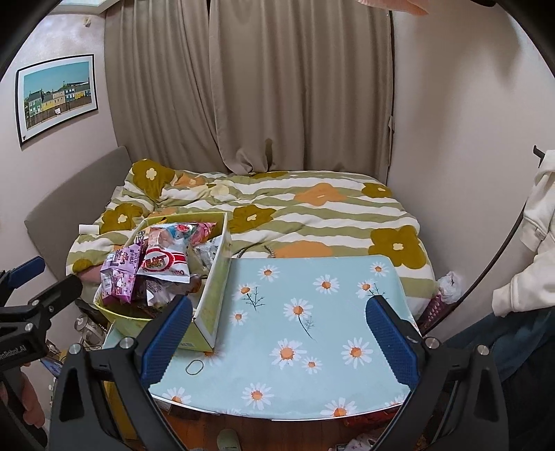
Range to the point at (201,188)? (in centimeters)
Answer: Somewhere near 122.7 centimeters.
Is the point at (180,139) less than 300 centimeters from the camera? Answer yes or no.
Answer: yes
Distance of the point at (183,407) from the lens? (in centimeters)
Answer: It's roughly 26.4 centimeters from the lens.
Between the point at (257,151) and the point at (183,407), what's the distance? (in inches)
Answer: They're about 58.4 inches apart.
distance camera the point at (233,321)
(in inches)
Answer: The point at (233,321) sits about 16.5 inches away.
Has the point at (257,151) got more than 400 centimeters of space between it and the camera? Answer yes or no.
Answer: no
